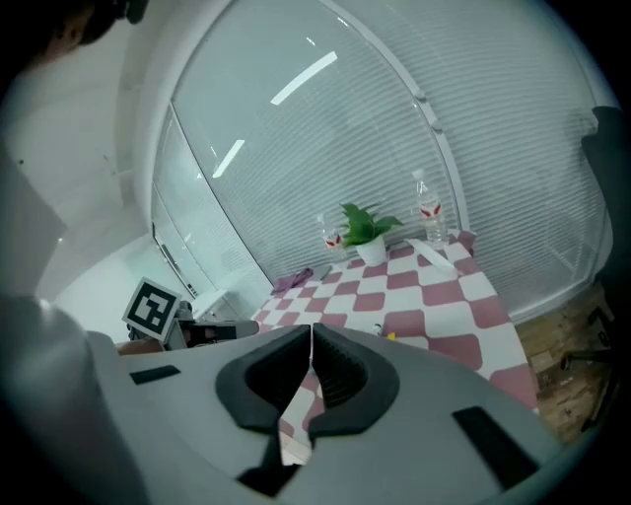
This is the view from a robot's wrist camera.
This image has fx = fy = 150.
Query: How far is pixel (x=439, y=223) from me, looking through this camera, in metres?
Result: approximately 0.335 m
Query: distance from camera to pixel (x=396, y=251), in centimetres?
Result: approximately 49.8 cm
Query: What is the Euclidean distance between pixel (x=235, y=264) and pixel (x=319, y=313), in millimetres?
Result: approximately 957 mm
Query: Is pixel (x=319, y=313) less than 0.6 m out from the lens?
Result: yes
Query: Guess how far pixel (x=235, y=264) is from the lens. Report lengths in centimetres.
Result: approximately 112.0 cm
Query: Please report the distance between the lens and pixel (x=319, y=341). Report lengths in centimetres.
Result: approximately 9.0 cm
